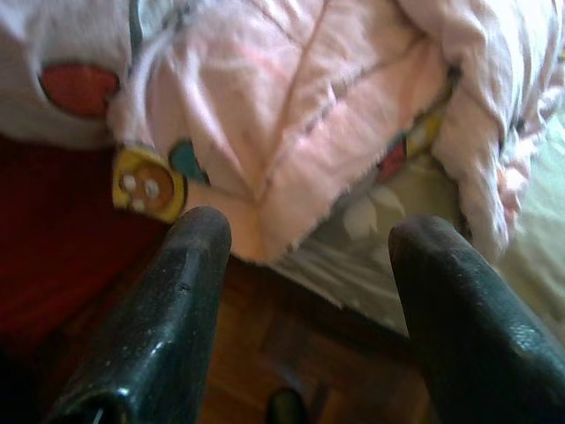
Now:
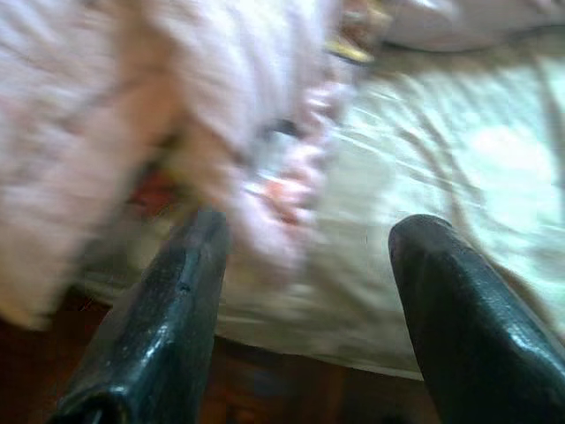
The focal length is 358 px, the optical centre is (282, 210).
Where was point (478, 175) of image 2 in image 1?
out of view
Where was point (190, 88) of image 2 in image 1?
[473, 73]
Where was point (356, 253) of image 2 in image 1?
[552, 247]
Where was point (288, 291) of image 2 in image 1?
hidden
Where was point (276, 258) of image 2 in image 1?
[497, 236]
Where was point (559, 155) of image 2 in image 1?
out of view
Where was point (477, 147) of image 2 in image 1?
out of view
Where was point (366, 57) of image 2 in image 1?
out of view
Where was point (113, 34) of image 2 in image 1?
[362, 20]
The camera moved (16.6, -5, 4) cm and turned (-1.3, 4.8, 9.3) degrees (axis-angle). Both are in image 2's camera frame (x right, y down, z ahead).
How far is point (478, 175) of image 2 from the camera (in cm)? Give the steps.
Match in image 1: out of view, so can't triangulate
Depth ≈ 35.3 cm
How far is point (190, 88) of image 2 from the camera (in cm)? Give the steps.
Match in image 1: (473, 73)
Lens distortion: small
With the camera's turn undone = (473, 73) rotated by (1.3, -4.8, -9.3) degrees = (414, 43)
Shift in x = 414 - 190 = 224 px
Pixels from centre = 414 - 282 = 132 px
Depth = (focal length · move right - pixels from centre · move ahead) / shift = (358 · 16.6 - 132 · 4) / 224 = (5942.8 - 528) / 224 = 5414.8 / 224 = 24.2 cm
